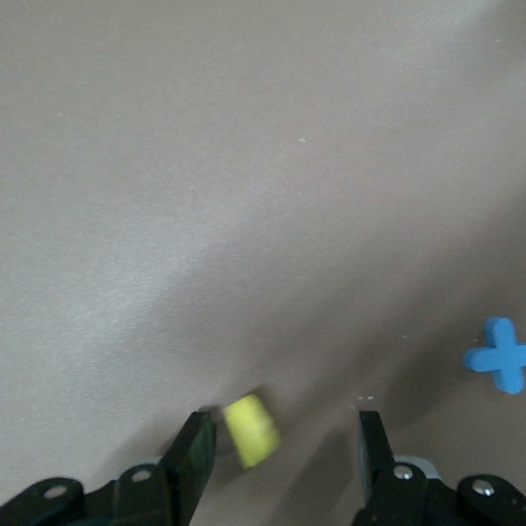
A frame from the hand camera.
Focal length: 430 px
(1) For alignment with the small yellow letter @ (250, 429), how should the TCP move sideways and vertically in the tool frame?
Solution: Needs 1.1 centimetres to the left and 0.7 centimetres up to point at the small yellow letter @ (250, 429).
